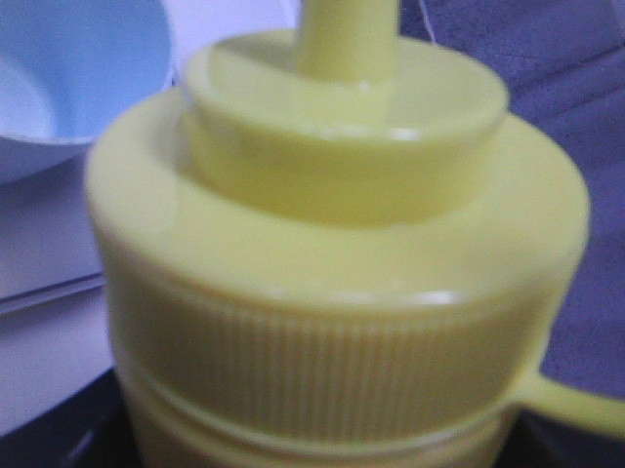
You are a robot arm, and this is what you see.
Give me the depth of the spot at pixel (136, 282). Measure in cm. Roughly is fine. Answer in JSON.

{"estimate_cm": 6}

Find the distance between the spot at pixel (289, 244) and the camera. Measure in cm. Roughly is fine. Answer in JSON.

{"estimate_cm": 6}

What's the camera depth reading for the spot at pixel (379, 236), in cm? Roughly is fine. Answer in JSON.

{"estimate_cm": 7}

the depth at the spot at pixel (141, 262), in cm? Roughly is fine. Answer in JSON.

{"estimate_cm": 6}

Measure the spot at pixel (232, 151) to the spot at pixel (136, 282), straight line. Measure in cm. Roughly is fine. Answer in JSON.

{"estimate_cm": 2}

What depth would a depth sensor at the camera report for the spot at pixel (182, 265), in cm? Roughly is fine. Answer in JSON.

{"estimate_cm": 6}

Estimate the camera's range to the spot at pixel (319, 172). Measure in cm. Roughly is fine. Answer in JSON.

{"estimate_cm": 7}

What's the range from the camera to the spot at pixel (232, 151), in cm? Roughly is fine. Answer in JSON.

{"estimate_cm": 7}

